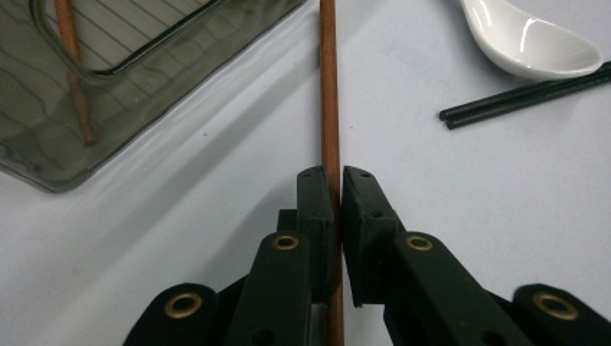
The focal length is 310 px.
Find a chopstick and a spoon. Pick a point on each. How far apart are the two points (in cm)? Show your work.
Chopstick: pixel (466, 114), depth ≈ 13.6 cm
Spoon: pixel (531, 46), depth ≈ 14.6 cm
Gap in the image plane ≈ 4.9 cm
Depth gap = 14.6 - 13.6 = 1.0 cm
Distance = √(gap in the image plane² + depth gap²) = √(4.9² + 1.0²) = 5.0 cm
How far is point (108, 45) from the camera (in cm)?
13.8
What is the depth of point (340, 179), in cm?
10.4
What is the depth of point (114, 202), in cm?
11.2
